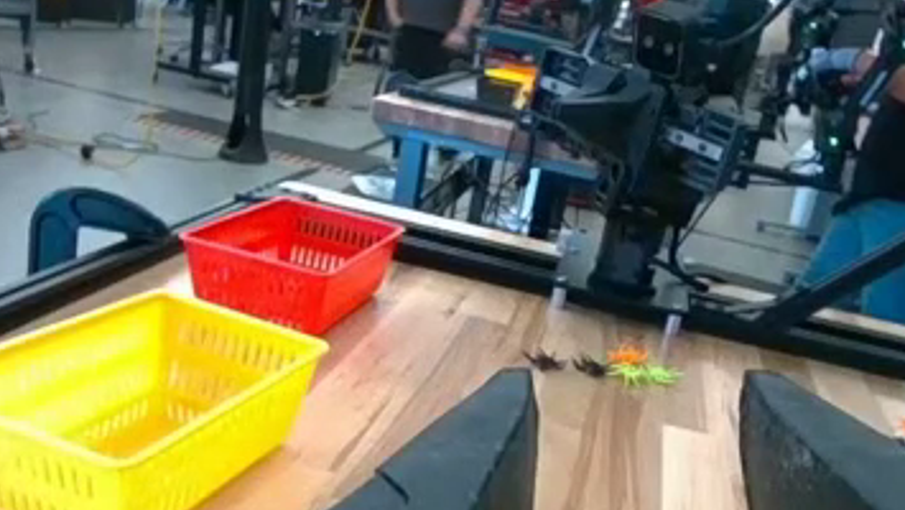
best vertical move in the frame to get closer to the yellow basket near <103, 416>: down
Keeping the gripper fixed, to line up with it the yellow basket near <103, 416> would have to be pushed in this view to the right.
